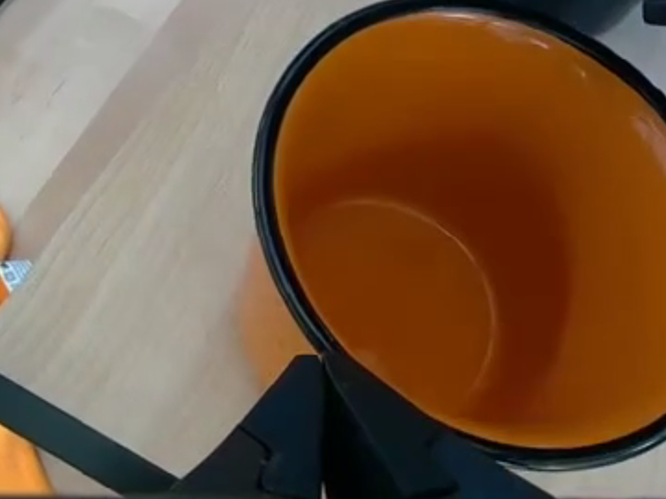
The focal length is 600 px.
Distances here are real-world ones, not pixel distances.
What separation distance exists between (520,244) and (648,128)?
0.178 ft

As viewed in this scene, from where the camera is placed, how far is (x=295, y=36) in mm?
264

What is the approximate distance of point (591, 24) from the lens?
30.3 centimetres

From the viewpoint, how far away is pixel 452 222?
0.22 m

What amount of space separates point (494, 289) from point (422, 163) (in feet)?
0.17

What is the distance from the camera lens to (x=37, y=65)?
38.6 centimetres

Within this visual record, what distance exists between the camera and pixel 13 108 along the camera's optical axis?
371 millimetres

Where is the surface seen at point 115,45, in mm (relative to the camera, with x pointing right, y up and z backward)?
(-151, 142, -408)

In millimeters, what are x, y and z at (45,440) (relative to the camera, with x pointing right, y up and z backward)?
(-76, -50, -147)

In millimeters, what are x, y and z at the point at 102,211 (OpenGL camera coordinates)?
(-83, 14, -209)

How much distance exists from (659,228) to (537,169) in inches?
1.55

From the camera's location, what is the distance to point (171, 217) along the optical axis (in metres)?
0.21

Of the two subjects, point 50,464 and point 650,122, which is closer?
point 650,122

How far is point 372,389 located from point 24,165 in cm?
34.5

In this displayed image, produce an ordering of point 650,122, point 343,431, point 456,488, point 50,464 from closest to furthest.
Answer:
point 456,488 < point 343,431 < point 650,122 < point 50,464

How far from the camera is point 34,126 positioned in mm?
370

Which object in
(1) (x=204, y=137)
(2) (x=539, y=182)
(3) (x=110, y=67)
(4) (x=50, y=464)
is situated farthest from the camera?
(3) (x=110, y=67)

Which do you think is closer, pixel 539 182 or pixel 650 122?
pixel 650 122

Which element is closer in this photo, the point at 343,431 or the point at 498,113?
the point at 343,431

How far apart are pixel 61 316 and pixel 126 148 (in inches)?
2.71

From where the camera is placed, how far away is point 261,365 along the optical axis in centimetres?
20.4

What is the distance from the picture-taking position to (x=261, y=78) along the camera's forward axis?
9.86 inches

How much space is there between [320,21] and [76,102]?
199 millimetres
